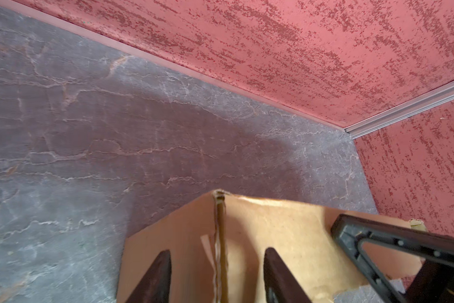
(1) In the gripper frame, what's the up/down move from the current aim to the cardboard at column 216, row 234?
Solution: 0.4 in up
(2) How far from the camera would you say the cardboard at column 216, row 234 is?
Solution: about 3.7 in
